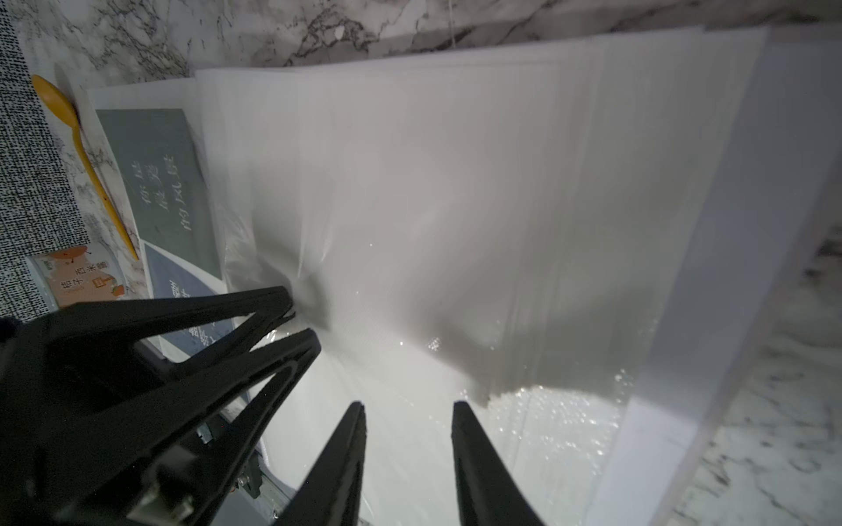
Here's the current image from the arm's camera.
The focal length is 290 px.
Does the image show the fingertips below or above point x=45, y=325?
below
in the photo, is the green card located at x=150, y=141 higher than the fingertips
yes
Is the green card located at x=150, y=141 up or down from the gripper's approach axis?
up
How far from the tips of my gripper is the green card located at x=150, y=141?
~9.5 inches
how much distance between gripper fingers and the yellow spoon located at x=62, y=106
~17.0 inches
